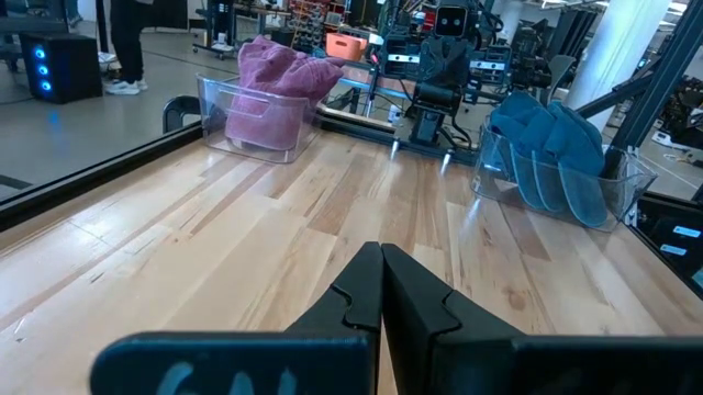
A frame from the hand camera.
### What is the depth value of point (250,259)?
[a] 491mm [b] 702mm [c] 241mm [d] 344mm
d

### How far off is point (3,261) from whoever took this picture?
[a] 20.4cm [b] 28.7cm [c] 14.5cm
b

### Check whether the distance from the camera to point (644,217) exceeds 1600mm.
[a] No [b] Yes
a

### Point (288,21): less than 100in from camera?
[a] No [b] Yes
a

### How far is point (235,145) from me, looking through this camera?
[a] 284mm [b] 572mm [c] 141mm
b

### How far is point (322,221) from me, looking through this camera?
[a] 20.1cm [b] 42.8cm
b

